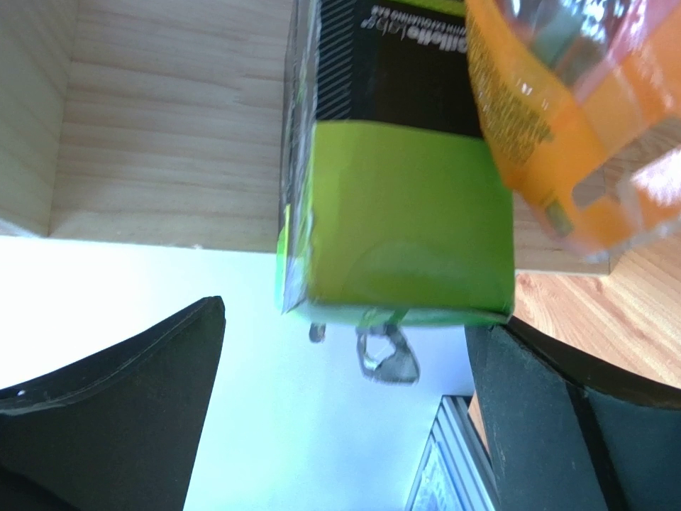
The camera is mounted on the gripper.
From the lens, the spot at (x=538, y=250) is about 0.357 m away.
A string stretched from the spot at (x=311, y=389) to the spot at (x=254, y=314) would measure 0.144 m.
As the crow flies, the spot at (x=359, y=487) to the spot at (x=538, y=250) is 0.548 m.
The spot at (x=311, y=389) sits 0.623 m from the camera.
